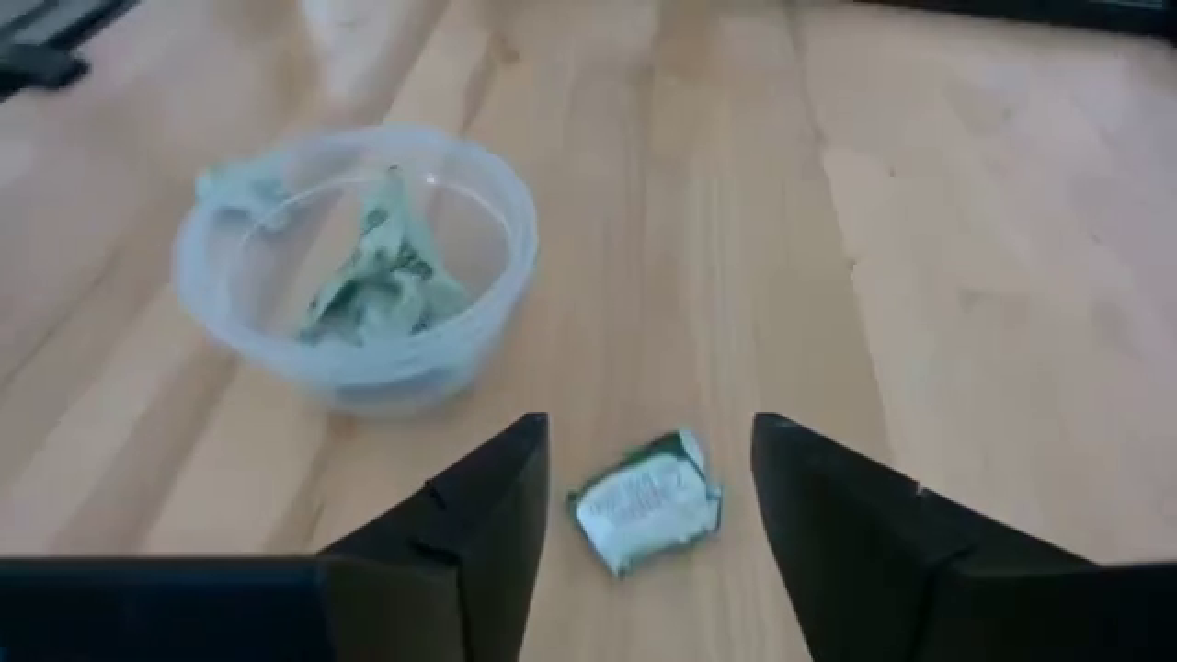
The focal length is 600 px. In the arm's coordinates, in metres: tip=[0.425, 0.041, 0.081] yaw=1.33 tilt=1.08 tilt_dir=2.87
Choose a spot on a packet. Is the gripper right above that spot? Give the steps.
Packet: at (642, 502)
Going straight down, the gripper lands at: (609, 588)
Error right in the image ≈ 0.010 m
Error up in the image ≈ 0.024 m
Image right, in the arm's axes = (cos(yaw), sin(yaw)) = (cos(1.33), sin(1.33)) = (0.238, 0.971)
Image up, in the arm's axes = (-sin(yaw), cos(yaw)) = (-0.971, 0.238)
Move = error right · image right + error up · image up = 0.010 · (0.238, 0.971) + 0.024 · (-0.971, 0.238) = (-0.021, 0.015) m
Target = tip + move = (0.425, 0.041) + (-0.021, 0.015) = (0.404, 0.056) m
Length of the move = √((-0.021)² + 0.015²) = 0.026 m
Lined up (within 0.02 m)? 0.026 ≥ 0.02, so no
